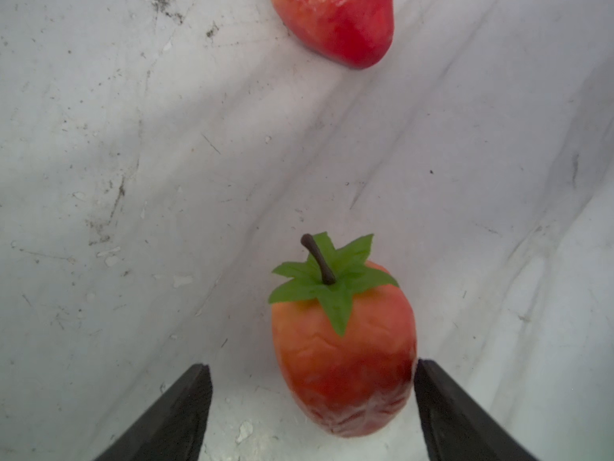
The glossy red plastic strawberry @ column 343, row 23 lies roughly 14.5cm from the fingertips.
